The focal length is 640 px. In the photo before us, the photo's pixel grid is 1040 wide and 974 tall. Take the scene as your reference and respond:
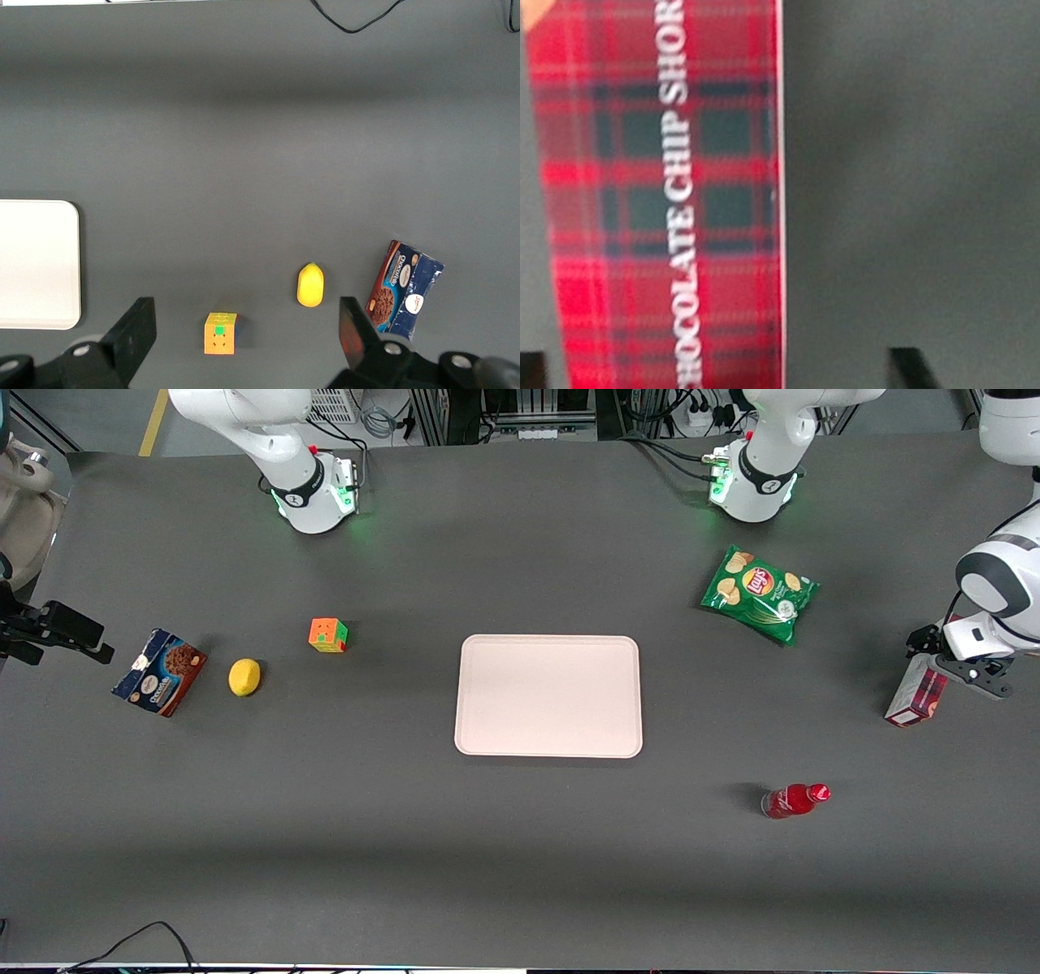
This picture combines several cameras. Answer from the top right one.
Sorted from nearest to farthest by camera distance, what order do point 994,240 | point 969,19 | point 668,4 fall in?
1. point 668,4
2. point 969,19
3. point 994,240

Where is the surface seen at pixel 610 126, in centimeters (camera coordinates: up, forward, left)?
(1.1, 10.2, 2.7)

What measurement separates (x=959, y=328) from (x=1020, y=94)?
7.6 cm

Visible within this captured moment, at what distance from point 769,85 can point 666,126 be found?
1.8 centimetres

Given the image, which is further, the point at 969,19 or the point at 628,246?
the point at 969,19

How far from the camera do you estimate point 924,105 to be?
188 mm

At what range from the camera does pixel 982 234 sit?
0.201 meters

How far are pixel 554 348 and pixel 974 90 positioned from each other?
0.154 m

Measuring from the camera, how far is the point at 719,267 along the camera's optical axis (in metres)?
0.110

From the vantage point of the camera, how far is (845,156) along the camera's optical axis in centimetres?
19.2

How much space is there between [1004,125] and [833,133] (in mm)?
50

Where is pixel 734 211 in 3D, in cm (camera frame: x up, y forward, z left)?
(-0.3, 10.7, 0.8)

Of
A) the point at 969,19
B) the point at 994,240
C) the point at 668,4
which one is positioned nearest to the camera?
the point at 668,4

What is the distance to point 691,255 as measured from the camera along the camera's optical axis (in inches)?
4.29

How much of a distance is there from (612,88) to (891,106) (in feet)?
0.349

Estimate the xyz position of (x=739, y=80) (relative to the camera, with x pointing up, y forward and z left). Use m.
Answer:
(0.018, 0.101, 0.006)

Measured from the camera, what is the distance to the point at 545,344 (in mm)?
208

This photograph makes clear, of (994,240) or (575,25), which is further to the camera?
(994,240)

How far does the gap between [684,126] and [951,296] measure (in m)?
0.133

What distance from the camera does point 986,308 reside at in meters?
0.208

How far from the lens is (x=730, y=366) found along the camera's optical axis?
11.6cm

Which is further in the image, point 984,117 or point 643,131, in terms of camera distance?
point 984,117

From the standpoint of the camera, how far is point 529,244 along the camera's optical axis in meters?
0.198
